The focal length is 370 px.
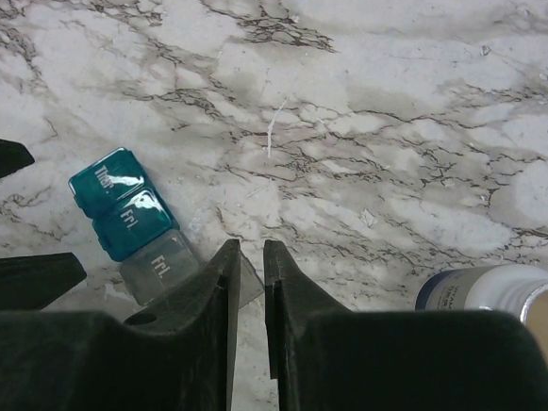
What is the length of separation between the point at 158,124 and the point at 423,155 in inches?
6.72

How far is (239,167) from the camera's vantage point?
23.3 centimetres

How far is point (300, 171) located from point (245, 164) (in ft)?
0.113

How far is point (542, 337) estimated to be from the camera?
13.1 cm

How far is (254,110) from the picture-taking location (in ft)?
0.791

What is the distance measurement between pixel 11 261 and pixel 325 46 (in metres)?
0.219

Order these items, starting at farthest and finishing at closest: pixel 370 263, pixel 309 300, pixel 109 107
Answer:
pixel 109 107, pixel 370 263, pixel 309 300

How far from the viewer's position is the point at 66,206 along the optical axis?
0.227 meters

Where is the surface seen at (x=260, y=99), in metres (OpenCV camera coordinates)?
(-0.009, -0.070, 0.243)

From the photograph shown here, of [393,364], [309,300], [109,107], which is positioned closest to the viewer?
[393,364]

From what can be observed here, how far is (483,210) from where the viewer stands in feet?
0.744

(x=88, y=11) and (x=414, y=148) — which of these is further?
(x=88, y=11)

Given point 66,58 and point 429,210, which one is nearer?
point 429,210

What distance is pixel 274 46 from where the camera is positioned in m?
0.251

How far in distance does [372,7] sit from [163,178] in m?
0.186

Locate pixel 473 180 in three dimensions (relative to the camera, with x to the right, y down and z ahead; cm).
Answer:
(12.4, -1.6, 23.1)

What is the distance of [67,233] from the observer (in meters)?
0.224

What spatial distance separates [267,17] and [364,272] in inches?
7.25

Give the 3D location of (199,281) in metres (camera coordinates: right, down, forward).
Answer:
(-0.020, 0.020, 0.099)

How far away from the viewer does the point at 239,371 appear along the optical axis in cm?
20.7

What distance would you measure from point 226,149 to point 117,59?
0.331 feet

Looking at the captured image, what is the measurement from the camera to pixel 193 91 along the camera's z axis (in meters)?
0.244
